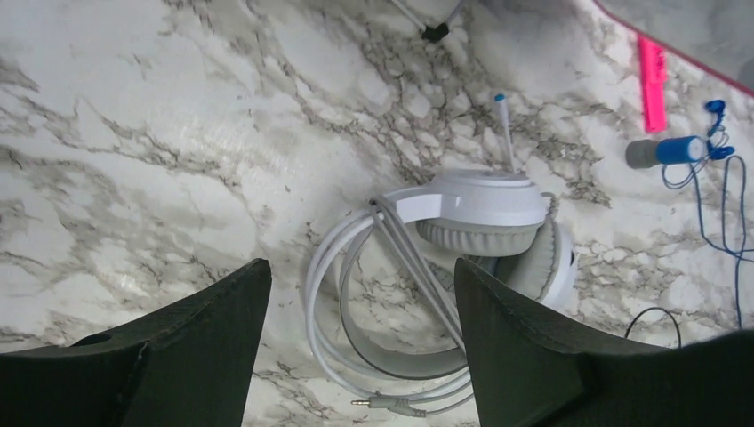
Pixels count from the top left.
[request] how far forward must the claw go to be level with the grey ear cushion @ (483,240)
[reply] ~7.9 centimetres
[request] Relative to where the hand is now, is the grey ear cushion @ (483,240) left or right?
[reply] right
